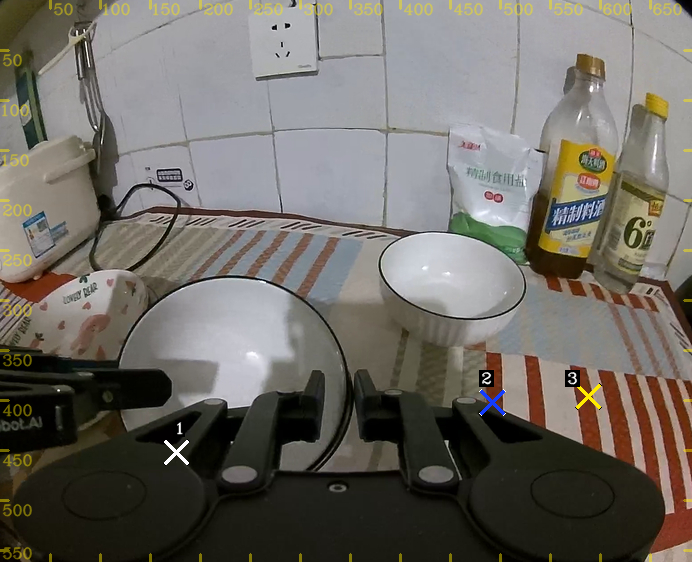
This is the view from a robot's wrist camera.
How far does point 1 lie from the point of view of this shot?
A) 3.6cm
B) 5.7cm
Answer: B
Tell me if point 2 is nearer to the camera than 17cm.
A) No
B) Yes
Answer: A
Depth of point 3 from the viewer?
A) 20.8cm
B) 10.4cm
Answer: A
